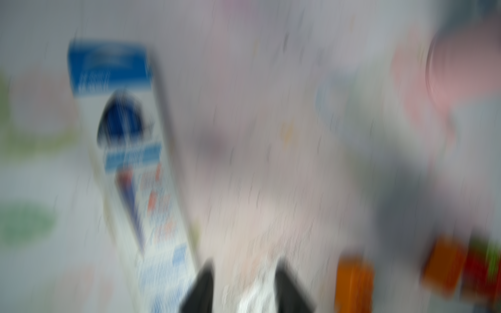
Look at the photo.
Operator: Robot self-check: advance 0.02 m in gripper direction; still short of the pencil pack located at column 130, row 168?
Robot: Yes.
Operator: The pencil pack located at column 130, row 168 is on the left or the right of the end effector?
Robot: Left.
